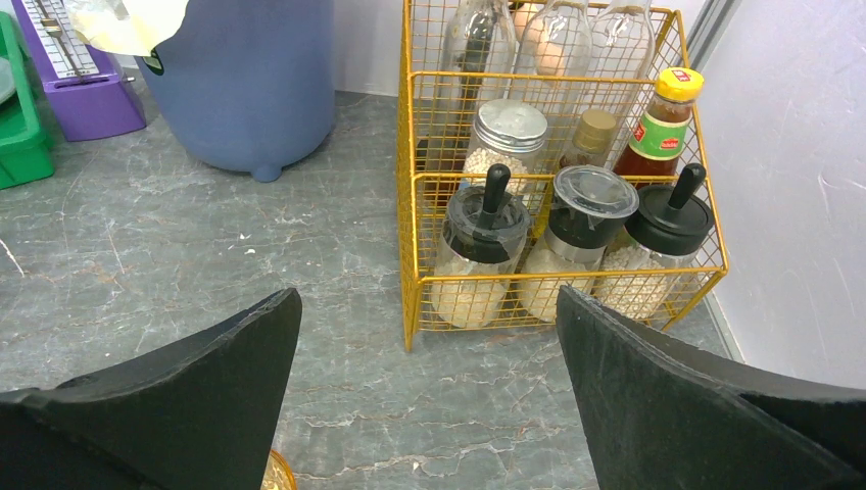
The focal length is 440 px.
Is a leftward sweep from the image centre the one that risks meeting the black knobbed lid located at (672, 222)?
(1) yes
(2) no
(2) no
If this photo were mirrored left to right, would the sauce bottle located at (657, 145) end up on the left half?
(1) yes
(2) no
(1) yes
